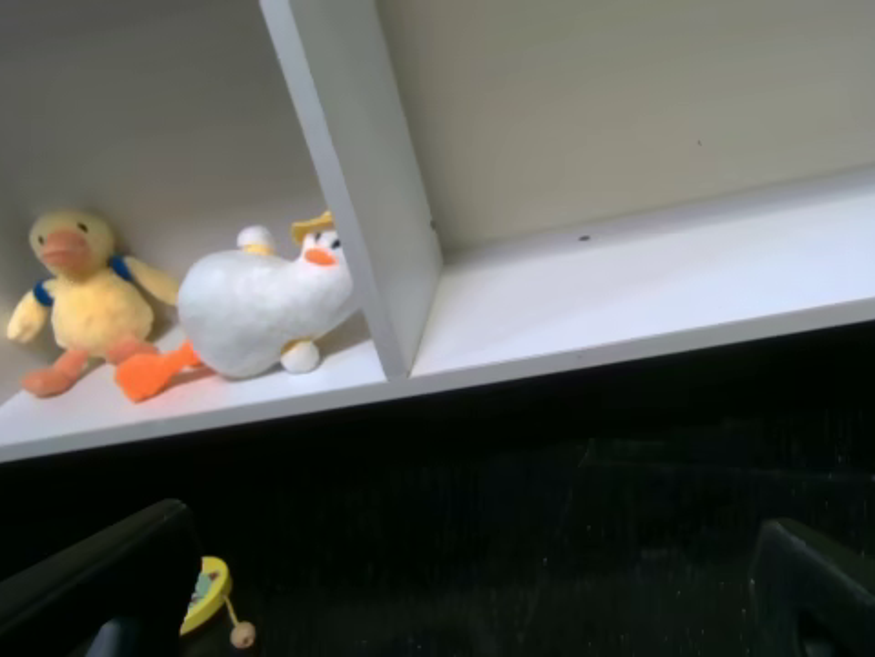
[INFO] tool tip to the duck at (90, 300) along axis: 302 millimeters
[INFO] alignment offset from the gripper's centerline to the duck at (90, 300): 283 millimeters to the left, 104 millimeters down
